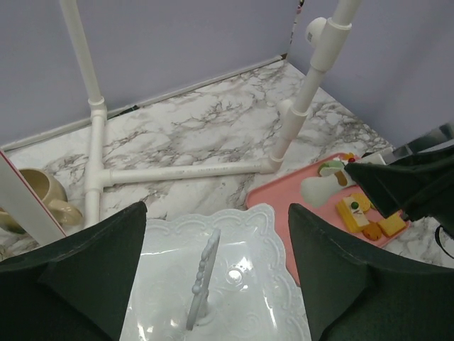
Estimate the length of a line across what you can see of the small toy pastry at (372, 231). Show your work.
Actual size ≈ 3.2 cm
Opposite edges: (367, 226), (379, 238)
Size in the image = sqrt((379 - 367)^2 + (238 - 226)^2) = 17 px
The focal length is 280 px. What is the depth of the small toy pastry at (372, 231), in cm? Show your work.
Depth = focal length * actual size / size in the image = 280 * 3.2 / 17 = 52.7 cm
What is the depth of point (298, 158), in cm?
65.6
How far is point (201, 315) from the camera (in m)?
0.20
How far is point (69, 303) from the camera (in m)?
0.08
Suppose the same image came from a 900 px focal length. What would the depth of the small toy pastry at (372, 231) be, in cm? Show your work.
Depth = focal length * actual size / size in the image = 900 * 3.2 / 17 = 169.4 cm
